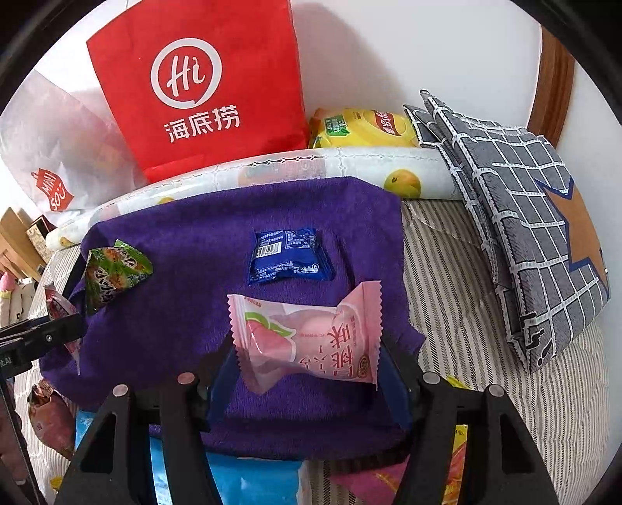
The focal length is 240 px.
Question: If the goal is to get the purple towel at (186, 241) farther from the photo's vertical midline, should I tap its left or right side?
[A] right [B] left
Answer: [A]

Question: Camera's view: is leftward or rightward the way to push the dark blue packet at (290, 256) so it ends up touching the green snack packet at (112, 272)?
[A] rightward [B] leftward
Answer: [B]

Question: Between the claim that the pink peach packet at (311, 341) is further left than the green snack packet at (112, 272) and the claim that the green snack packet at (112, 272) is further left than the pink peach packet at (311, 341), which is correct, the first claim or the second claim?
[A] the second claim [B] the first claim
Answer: [A]

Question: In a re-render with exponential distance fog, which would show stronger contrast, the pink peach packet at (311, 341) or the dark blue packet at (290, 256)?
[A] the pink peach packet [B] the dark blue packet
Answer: [A]

